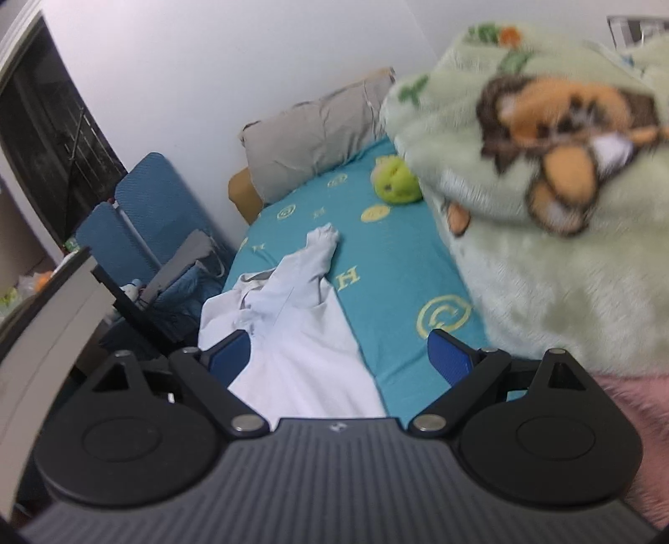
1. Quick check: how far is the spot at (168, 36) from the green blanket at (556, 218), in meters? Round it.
1.59m
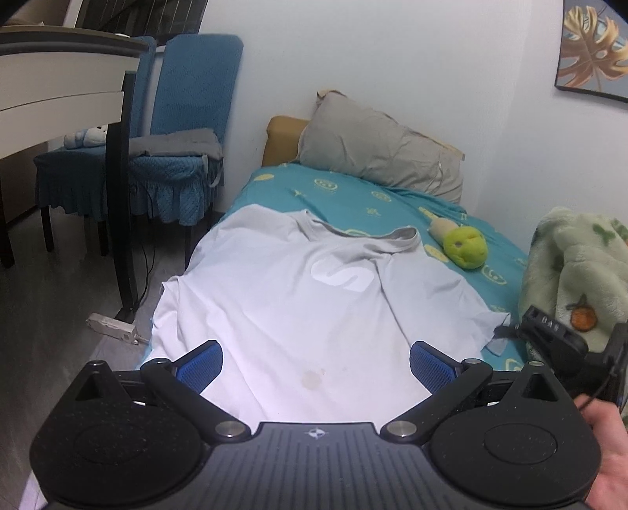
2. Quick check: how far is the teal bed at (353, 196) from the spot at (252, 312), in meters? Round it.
0.65m
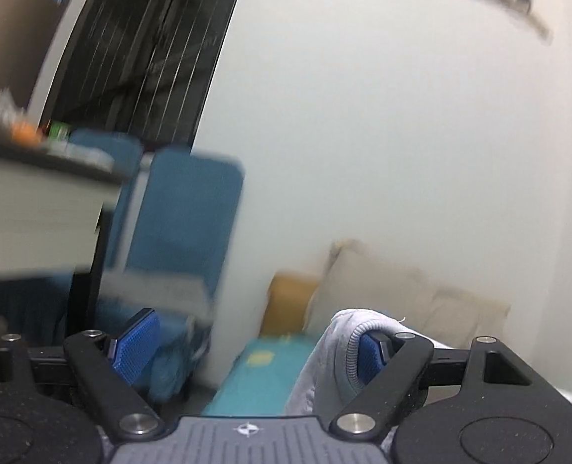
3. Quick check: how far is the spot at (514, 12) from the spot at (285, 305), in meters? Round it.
1.68m
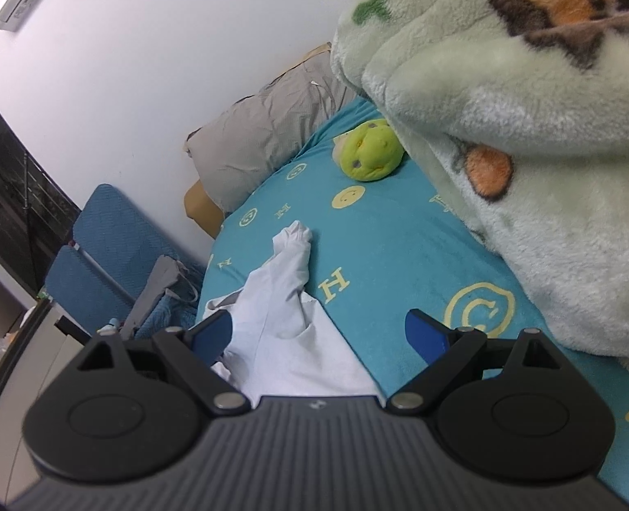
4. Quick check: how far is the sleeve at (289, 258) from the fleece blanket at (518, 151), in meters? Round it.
0.38m
